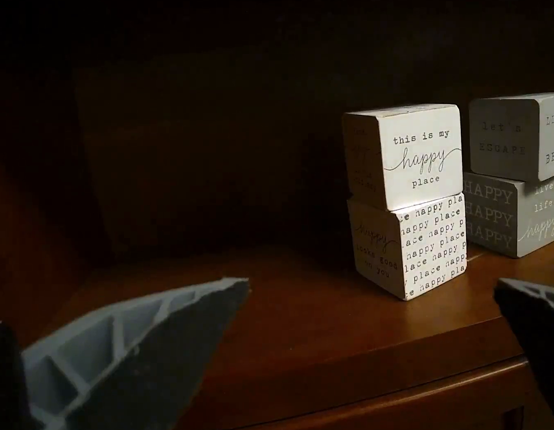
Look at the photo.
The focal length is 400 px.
Prompt: Give me the depth of point column 405, row 391.
a: 133mm
b: 64mm
c: 30mm
d: 277mm
Response: d: 277mm

Prompt: Tell me if point column 553, row 275 is farther away than point column 113, row 201.
a: No
b: Yes
Response: a: No

Prompt: In this picture, how far from the camera is point column 132, row 400?
a: 20mm
b: 50mm
c: 79mm
d: 31mm
Response: c: 79mm

